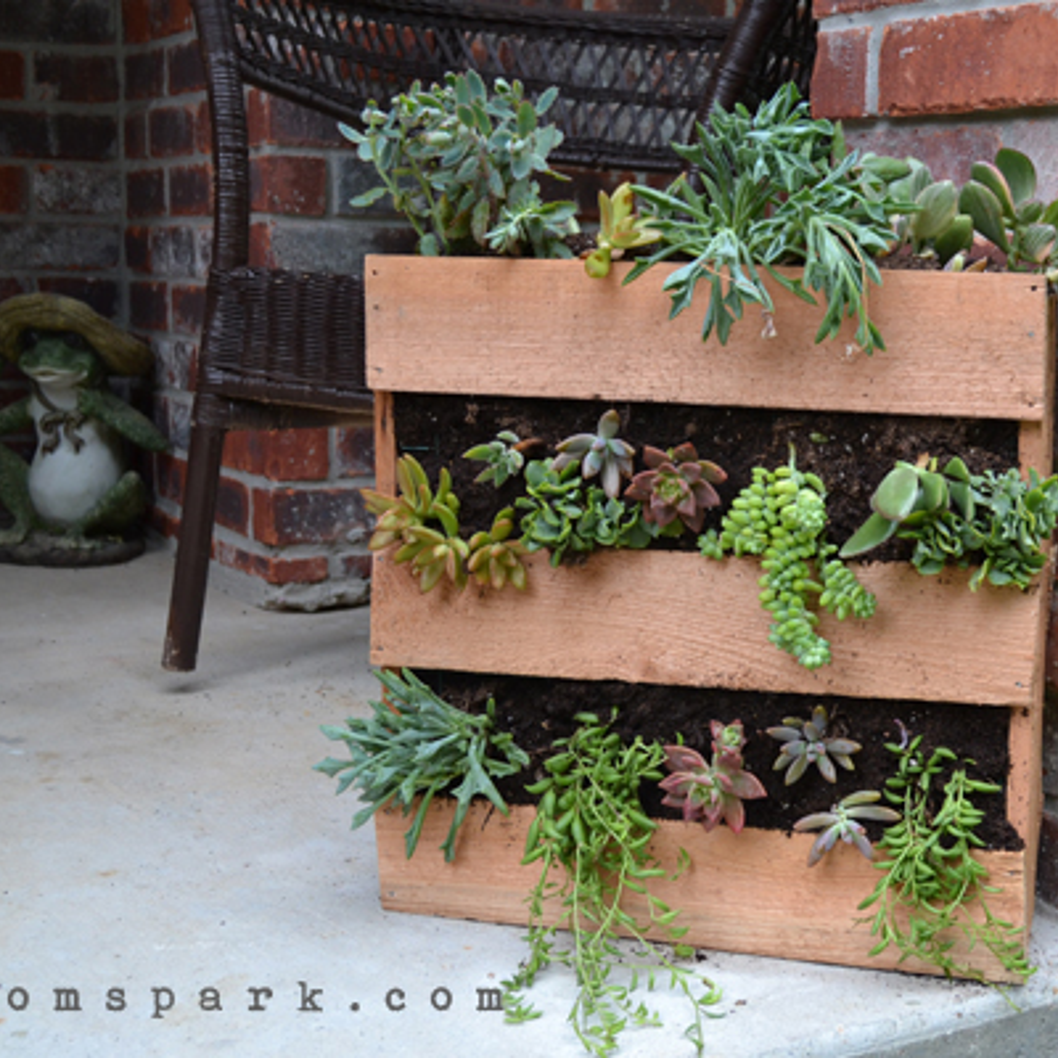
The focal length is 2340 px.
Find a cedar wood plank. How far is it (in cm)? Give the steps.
Pixel: (704, 897)
Endpoints: (376, 850), (1027, 924)
Apparent span = sqrt((1027 - 376)^2 + (924 - 850)^2) = 655 px
True span: about 42.8 cm
Depth = focal length * true span / apparent span = 2340 * 42.8 / 655 = 152.9 cm
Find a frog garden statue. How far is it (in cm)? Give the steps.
Pixel: (64, 435)
Endpoints: (46, 294), (78, 564)
Apparent span = sqrt((78 - 46)^2 + (564 - 294)^2) = 272 px
True span: about 34.1 cm
Depth = focal length * true span / apparent span = 2340 * 34.1 / 272 = 293.4 cm
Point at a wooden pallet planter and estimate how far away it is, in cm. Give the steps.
Pixel: (720, 601)
Endpoints: (525, 263), (990, 977)
Apparent span = sqrt((990 - 525)^2 + (977 - 263)^2) = 852 px
True span: about 55.1 cm
Depth = focal length * true span / apparent span = 2340 * 55.1 / 852 = 151.3 cm
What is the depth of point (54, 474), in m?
2.937
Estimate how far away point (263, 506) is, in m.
2.579
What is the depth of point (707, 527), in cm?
152.3
